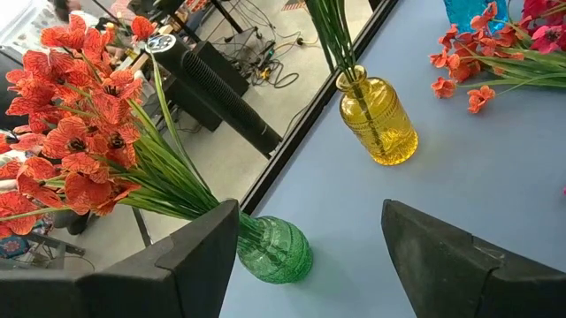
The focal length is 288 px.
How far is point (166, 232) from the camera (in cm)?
222.6
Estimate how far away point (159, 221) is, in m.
2.391
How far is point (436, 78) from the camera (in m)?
0.388
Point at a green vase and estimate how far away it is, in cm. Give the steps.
Position in the image: (276, 252)
Edge pixels: (272, 282), (278, 218)
Size in the image = √((278 - 272)² + (282 - 218)²) = 64 px
Physical size ≈ 7.0 cm
Distance from the camera = focal length × physical size / size in the image = 288 × 7.0 / 64 = 31.5 cm
